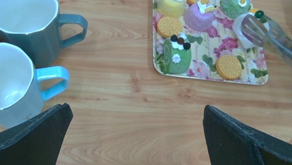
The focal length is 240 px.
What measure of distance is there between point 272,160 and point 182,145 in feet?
1.000

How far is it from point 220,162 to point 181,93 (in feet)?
0.958

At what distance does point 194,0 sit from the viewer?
486mm

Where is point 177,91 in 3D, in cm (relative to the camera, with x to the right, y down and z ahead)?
(5.3, 1.6, 41.0)

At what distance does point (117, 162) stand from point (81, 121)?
8.1 cm

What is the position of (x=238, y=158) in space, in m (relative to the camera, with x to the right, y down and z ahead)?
(0.038, 0.031, 0.100)

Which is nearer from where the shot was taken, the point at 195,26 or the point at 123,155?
the point at 123,155

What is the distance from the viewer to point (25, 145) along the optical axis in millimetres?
92

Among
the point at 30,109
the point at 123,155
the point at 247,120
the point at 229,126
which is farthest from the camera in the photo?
the point at 247,120

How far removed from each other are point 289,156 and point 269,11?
544mm

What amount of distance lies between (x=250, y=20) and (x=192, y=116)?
0.186 metres

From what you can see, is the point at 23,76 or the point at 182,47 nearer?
the point at 23,76

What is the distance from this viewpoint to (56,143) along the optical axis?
129 millimetres

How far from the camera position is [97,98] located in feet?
1.237

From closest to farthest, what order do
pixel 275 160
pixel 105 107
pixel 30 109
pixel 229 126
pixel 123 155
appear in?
pixel 275 160, pixel 229 126, pixel 30 109, pixel 123 155, pixel 105 107

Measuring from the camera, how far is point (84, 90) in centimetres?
37.9

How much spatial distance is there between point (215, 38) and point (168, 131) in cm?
21.2

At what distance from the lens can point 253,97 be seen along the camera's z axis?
436mm

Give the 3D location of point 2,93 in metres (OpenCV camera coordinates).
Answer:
(-0.201, 0.015, 0.326)

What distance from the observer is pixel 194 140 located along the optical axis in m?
0.380

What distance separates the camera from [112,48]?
0.421 metres

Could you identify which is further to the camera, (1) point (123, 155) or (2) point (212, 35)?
(2) point (212, 35)

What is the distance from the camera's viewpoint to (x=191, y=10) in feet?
1.487
